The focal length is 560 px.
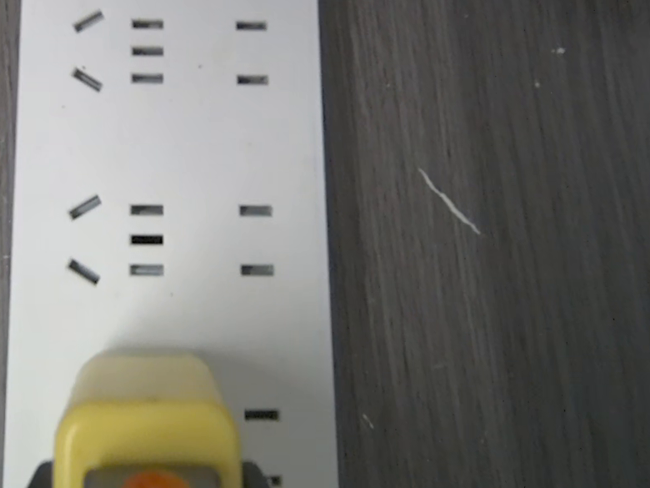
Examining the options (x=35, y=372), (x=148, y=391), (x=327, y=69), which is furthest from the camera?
(x=327, y=69)

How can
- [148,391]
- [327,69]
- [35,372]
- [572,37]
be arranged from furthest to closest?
[572,37]
[327,69]
[35,372]
[148,391]

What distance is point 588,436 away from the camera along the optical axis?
182mm

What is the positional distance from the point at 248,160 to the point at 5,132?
7.0 centimetres

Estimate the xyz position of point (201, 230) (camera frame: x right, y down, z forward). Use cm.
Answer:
(-2.8, -0.3, 12.5)

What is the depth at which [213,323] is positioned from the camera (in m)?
0.125

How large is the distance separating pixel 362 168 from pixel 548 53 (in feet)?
0.214

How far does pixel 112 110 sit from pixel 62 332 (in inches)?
1.88

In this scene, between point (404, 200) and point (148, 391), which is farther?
point (404, 200)

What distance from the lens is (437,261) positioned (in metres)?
0.172

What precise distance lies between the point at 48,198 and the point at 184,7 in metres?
0.054

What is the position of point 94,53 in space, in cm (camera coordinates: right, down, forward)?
(-5.3, -4.1, 11.9)

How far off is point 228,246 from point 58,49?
0.192ft

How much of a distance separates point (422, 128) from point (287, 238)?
0.062m

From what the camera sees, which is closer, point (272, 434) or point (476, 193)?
point (272, 434)

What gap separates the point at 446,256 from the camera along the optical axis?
0.173 meters

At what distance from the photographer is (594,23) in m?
0.190

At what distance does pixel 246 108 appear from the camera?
0.424 ft

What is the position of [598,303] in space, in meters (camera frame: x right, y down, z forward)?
(0.070, 0.013, 0.185)

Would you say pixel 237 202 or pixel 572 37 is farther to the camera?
pixel 572 37

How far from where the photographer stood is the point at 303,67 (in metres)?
0.134

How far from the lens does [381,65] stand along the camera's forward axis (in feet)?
0.555

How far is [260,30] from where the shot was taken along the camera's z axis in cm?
13.2
